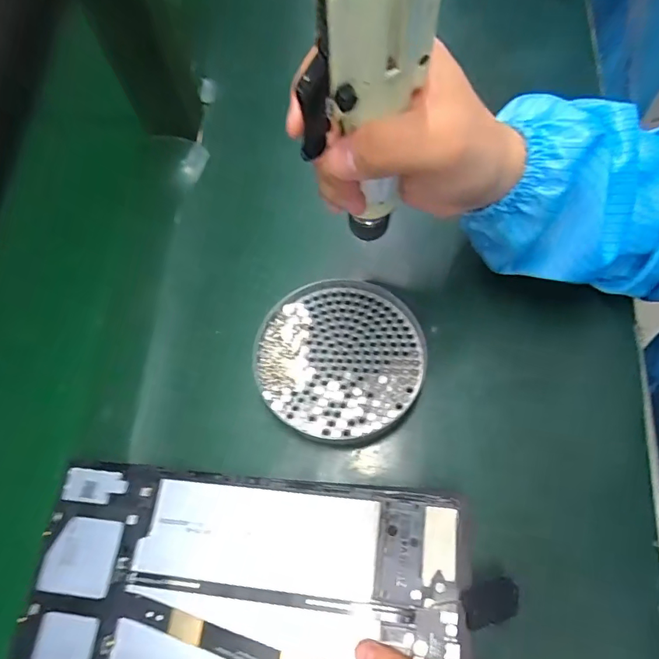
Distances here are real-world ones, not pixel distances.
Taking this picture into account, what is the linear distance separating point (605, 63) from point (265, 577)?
811 mm

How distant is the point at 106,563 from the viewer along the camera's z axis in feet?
0.822

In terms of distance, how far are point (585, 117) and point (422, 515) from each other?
0.229 meters

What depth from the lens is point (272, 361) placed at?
12.53 inches

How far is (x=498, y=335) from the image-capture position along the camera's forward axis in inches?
13.30

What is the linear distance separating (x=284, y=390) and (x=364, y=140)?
0.542 feet

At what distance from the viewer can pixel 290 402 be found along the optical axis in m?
0.307

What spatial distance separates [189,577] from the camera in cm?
24.1

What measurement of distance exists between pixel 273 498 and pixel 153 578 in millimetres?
79

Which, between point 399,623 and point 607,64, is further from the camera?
point 607,64

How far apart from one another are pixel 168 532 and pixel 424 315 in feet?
0.734

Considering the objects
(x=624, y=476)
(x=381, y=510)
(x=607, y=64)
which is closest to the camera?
(x=381, y=510)

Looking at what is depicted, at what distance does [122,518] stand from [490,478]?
0.231 m

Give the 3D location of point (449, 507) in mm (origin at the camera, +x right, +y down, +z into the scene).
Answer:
(67, 101, 245)

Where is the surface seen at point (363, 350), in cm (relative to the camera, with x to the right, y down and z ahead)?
(2.3, 1.8, 32.2)

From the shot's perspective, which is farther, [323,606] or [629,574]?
[629,574]

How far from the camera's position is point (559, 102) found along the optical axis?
26.5cm

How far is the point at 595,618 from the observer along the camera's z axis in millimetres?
251

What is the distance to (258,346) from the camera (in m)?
0.323

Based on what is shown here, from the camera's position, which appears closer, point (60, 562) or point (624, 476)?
point (60, 562)

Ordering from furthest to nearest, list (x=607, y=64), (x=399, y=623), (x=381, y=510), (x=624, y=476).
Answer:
(x=607, y=64) > (x=624, y=476) > (x=381, y=510) > (x=399, y=623)

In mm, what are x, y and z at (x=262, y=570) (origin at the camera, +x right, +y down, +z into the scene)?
(-38, 135, 240)

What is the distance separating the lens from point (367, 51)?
17.9 centimetres
